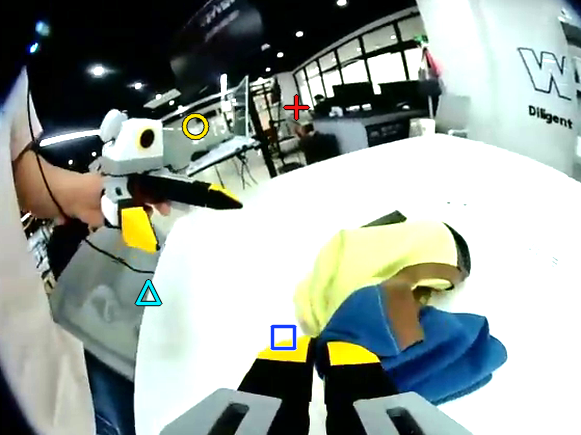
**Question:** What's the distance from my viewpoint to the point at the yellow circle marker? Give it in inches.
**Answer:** 202.9 inches.

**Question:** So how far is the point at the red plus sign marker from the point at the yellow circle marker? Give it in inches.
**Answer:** 108.5 inches.

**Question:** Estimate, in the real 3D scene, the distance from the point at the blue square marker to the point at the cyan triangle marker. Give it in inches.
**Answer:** 13.0 inches.

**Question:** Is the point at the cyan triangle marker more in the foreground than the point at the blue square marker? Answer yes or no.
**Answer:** No.

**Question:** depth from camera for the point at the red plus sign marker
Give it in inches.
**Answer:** 218.1 inches.

